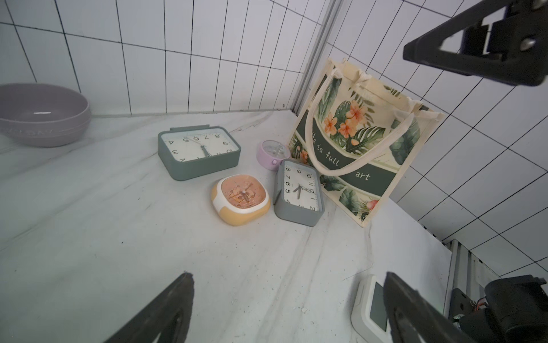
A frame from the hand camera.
**What's the distance to the grey square clock at pixel column 297, row 187 from the camera position in inches? Roughly is fine.**
16

**Measure the gap from the fingertips to the canvas bag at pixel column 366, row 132. (in inches) Roughly is fine.**
14

**Check whether the grey square clock at pixel column 297, row 187 lies right of the TCP. (Y/N)**
Y.

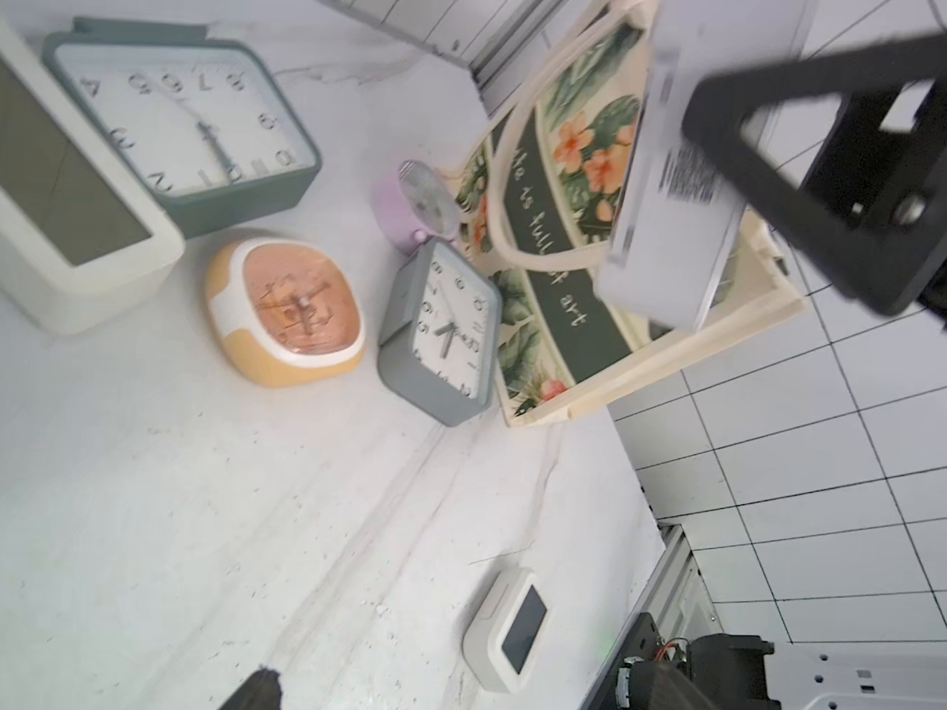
**What's the distance to the grey square analogue alarm clock at pixel column 442, row 317 from the camera position in inches? Roughly is fine.**
16

**Check whether the grey square analogue alarm clock at pixel column 442, row 317 lies right of the TCP. (Y/N)**
N.

